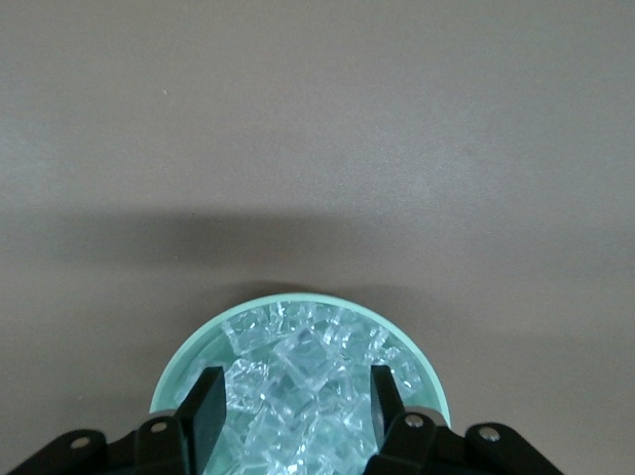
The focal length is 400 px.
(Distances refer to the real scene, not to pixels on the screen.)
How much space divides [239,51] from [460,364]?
214 mm

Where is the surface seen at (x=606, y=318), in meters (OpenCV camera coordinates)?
(0.167, 0.047, 0.225)

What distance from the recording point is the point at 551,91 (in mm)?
214

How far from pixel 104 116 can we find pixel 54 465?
0.179 meters

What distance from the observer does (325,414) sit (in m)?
0.187

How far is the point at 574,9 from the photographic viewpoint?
21.0cm

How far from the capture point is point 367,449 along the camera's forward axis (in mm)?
188

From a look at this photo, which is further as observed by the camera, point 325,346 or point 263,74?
point 263,74

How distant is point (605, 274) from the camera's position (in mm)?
223

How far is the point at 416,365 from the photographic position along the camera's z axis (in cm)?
17.9

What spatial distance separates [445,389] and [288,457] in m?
0.099

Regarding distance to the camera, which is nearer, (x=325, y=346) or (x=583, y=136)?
(x=325, y=346)

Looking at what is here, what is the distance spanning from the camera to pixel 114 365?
0.229 m

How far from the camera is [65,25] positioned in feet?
0.698

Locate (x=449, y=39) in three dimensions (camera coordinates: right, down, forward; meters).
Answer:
(0.071, -0.107, 0.212)

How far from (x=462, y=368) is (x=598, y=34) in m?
0.198

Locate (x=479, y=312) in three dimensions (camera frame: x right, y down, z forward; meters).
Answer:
(0.093, 0.043, 0.225)

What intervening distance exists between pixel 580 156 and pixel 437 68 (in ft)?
0.307

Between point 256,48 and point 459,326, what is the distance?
0.191 metres

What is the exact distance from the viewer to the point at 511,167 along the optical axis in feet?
0.715
